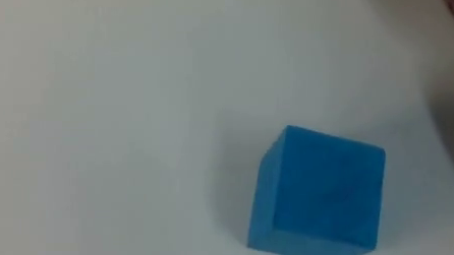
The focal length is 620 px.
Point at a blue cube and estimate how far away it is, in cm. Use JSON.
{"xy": [317, 211], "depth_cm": 27.8}
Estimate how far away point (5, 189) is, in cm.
30.4
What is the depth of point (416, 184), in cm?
34.7
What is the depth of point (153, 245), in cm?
31.0
